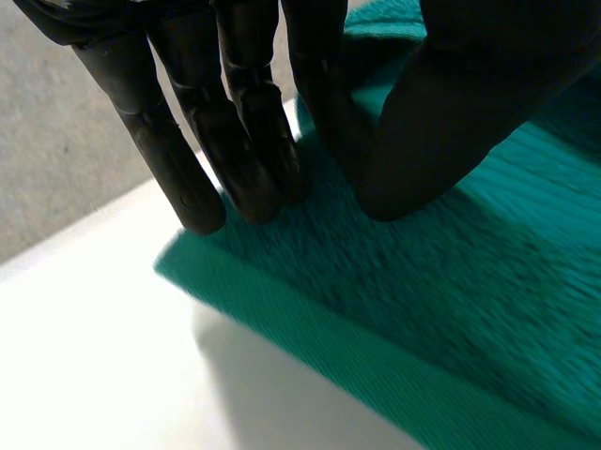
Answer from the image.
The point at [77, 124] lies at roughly 55.7 centimetres from the camera.
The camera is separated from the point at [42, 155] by 54.7 centimetres.
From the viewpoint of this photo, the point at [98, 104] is 56.2 centimetres away.
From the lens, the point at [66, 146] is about 55.8 centimetres away.
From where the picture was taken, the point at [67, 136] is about 55.5 centimetres away.
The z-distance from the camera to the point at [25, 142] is 53.4 centimetres.
